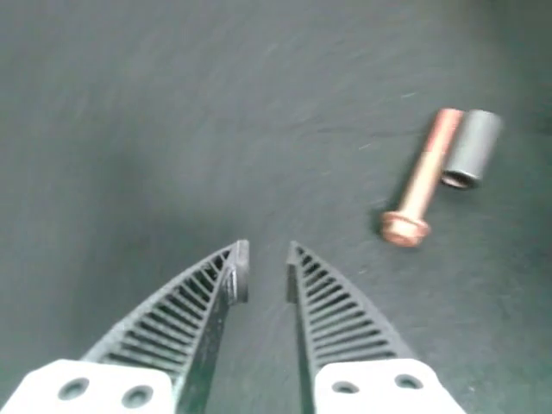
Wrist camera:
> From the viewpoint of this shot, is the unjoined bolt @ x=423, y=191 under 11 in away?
yes
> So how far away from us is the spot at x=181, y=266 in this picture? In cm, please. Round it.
20 cm
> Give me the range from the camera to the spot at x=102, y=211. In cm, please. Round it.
22 cm
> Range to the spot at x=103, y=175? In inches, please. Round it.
9 in
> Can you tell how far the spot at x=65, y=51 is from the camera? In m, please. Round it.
0.27 m
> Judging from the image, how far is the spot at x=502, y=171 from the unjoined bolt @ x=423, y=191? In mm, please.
41 mm
